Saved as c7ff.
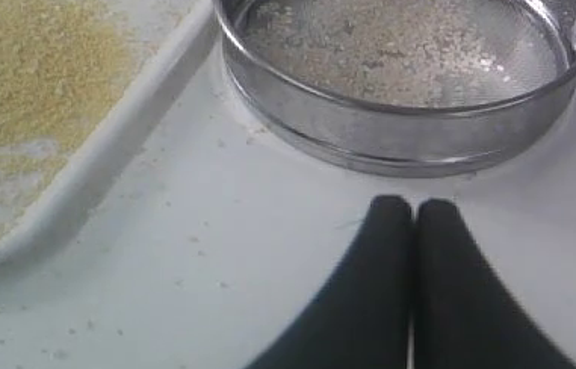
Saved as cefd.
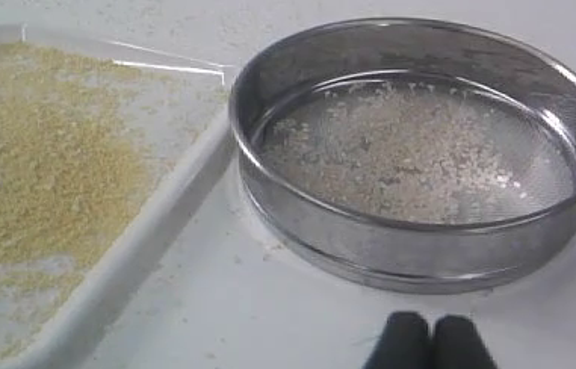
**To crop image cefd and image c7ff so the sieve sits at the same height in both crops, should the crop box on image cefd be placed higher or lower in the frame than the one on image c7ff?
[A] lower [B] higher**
A

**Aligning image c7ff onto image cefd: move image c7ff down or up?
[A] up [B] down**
B

